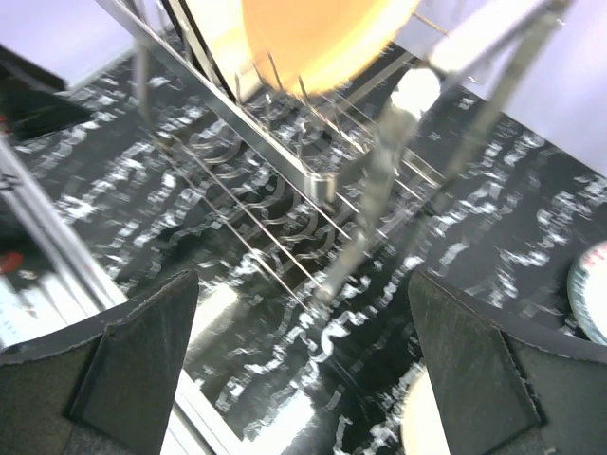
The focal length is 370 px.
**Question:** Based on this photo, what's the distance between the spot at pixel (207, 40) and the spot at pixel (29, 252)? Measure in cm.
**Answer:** Around 57.0 centimetres.

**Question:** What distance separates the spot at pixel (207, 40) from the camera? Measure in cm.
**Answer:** Around 24.0 centimetres.

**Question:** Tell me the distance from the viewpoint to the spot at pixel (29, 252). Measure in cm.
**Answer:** Around 61.4 centimetres.

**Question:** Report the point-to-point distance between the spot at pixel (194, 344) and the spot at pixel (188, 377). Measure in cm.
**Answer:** Around 4.6 centimetres.

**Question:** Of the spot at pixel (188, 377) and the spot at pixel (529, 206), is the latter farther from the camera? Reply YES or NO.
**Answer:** YES.

